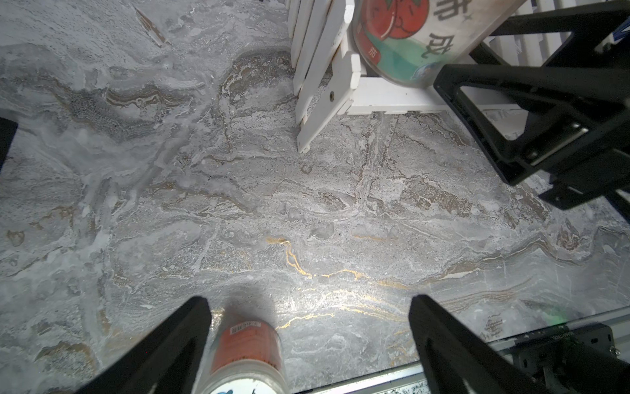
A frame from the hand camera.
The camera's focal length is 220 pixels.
Q: In this wrist-cam shot, is the tomato-lid container at (412,36) right of the fingers?
1. No
2. Yes
A: 2
Q: would 40 mm of forward travel leave the gripper short of the tomato-lid container at (412,36)
1. Yes
2. No
A: 1
